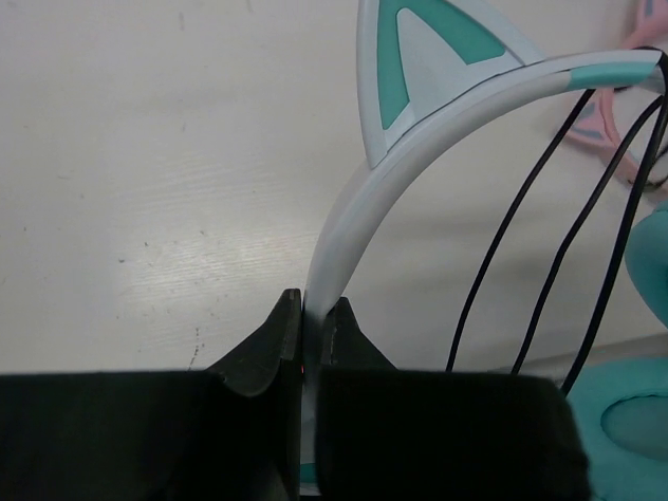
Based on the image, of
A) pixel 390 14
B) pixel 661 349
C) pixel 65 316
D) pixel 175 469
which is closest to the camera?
pixel 175 469

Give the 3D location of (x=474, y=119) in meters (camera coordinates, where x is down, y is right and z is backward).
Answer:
(-0.034, 0.036, -0.107)

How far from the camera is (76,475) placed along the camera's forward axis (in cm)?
3.0

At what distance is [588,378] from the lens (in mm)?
179

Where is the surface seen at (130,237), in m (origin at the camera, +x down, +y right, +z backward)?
(-0.012, -0.180, -0.367)

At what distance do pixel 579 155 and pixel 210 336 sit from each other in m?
0.382

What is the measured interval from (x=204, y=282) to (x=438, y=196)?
22.6 cm

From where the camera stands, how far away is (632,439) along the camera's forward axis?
0.160 m

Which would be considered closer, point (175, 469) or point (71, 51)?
point (175, 469)

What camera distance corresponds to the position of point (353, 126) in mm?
384

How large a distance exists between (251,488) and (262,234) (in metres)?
0.321

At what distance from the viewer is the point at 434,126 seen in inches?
4.20

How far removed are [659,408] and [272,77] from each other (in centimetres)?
36.5

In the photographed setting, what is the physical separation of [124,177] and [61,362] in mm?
170

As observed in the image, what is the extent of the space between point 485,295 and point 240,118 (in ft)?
0.907

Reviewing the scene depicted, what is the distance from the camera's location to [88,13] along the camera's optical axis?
14.93 inches

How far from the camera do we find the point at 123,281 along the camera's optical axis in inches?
14.34

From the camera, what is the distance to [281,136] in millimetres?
380

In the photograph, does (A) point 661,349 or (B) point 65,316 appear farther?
(A) point 661,349

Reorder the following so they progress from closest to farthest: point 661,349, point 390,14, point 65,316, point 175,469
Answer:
point 175,469, point 390,14, point 65,316, point 661,349

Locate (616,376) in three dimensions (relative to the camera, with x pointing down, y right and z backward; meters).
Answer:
(0.054, 0.120, -0.173)

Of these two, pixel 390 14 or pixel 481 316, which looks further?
pixel 481 316

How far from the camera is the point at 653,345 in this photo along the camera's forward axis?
385 millimetres
